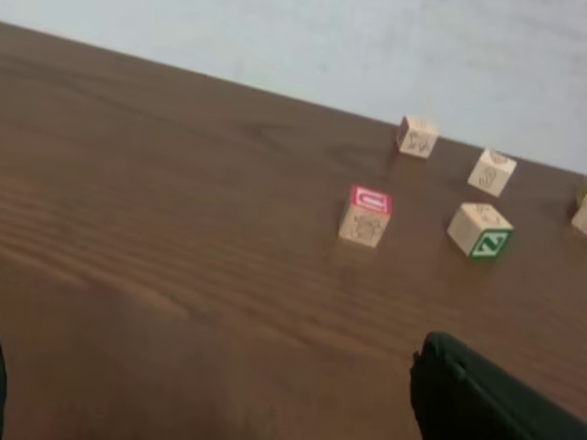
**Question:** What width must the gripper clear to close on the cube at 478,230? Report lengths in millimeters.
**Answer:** roughly 47 millimeters

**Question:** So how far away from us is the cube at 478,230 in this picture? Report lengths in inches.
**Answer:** About 16.5 inches from the camera.

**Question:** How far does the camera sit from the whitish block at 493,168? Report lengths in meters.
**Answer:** It's roughly 0.507 meters from the lens.

